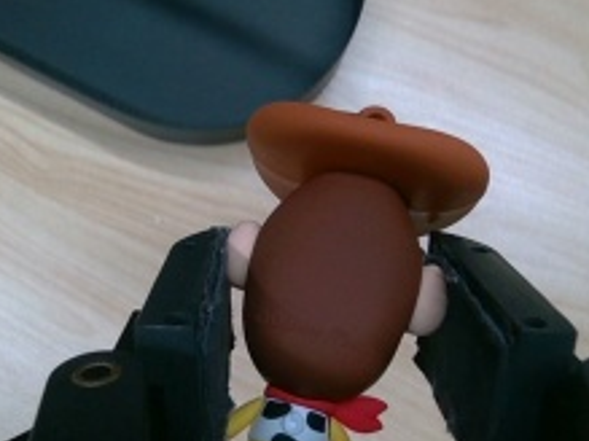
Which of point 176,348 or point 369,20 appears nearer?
point 176,348

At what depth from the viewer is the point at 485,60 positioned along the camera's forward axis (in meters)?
0.302

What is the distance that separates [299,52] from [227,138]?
59mm

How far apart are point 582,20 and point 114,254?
0.263m

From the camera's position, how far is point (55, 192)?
276 millimetres

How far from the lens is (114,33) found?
286mm

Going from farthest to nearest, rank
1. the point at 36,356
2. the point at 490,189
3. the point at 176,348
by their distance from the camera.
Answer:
the point at 490,189
the point at 36,356
the point at 176,348

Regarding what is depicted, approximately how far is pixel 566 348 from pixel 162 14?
10.41 inches

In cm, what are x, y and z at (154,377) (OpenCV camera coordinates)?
(-1.8, 2.0, 7.2)

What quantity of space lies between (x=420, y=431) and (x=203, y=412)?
227 millimetres

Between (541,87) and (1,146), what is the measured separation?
268 millimetres

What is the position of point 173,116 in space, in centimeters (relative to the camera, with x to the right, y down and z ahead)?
(-5.8, -4.9, 28.4)

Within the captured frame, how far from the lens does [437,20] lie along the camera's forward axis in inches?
11.91

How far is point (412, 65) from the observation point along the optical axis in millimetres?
298

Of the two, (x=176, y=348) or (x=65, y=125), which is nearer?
(x=176, y=348)

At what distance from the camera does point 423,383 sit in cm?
27.8

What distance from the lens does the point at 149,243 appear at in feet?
0.907

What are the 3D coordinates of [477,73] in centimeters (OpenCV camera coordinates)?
(9.2, -7.3, 30.1)

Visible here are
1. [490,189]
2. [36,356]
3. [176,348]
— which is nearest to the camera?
[176,348]

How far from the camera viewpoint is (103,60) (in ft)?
0.933

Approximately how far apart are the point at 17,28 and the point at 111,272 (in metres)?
0.127

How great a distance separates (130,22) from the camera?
0.943 ft

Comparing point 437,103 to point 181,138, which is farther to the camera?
point 437,103
